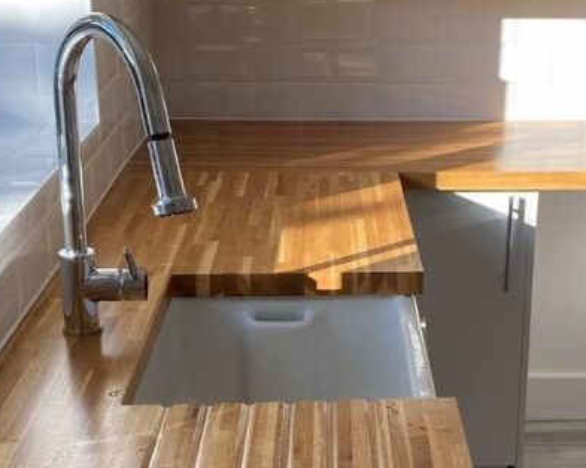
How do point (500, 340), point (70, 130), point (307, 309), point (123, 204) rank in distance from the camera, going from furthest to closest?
1. point (500, 340)
2. point (123, 204)
3. point (307, 309)
4. point (70, 130)

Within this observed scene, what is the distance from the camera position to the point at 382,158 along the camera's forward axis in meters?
2.60

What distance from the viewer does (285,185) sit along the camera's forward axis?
7.85 ft

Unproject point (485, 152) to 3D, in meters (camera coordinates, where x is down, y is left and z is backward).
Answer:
(-0.19, -0.46, -2.65)

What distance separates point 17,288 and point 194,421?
0.46 m

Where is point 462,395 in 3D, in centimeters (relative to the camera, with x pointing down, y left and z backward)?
(40, -42, -273)

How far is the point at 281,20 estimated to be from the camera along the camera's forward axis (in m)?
2.98

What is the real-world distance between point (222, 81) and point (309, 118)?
0.25 m

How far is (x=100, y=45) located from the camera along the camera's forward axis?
223 cm

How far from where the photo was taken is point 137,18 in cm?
274

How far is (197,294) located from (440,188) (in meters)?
0.82

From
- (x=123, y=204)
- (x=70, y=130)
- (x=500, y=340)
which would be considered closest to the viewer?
(x=70, y=130)

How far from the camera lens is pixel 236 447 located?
1239mm

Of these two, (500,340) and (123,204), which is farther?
(500,340)

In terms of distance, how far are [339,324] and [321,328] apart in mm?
32

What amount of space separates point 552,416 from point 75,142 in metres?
2.17

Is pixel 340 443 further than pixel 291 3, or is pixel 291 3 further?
pixel 291 3

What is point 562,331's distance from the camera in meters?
3.19

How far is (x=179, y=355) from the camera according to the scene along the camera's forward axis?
1.88m

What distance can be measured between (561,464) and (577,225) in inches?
26.1

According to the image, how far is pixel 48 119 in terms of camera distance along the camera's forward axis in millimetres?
2162

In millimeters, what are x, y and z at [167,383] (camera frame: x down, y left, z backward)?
(241, 201, -1800)

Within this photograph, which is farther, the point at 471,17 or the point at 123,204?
the point at 471,17
